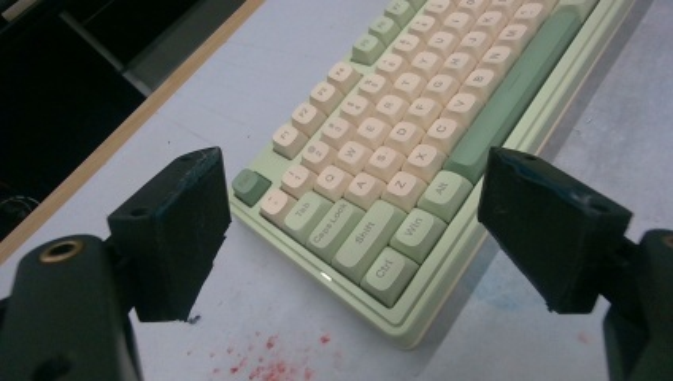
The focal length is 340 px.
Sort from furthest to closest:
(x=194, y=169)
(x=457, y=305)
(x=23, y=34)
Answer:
(x=23, y=34), (x=457, y=305), (x=194, y=169)

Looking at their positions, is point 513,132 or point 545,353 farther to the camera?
point 513,132

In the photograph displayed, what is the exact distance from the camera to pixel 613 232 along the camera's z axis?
0.225 feet

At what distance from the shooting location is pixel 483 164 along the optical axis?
0.165 metres

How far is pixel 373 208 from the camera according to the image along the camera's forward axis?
6.68 inches

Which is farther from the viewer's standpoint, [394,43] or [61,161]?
[61,161]

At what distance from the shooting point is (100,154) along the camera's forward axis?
0.422 m

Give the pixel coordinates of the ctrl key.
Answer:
[389,275]

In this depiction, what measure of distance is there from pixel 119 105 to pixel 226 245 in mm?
1562

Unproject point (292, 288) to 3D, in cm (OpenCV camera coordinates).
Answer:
(-2.5, 5.7, 19.9)

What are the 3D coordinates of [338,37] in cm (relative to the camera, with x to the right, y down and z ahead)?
(0.3, -14.4, 32.3)

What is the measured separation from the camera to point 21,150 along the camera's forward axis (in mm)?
1381

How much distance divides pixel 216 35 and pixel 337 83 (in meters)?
0.325

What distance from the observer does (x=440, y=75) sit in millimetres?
199

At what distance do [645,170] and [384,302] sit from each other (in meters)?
0.134

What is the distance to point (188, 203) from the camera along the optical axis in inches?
3.22

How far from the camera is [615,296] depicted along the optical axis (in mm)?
69
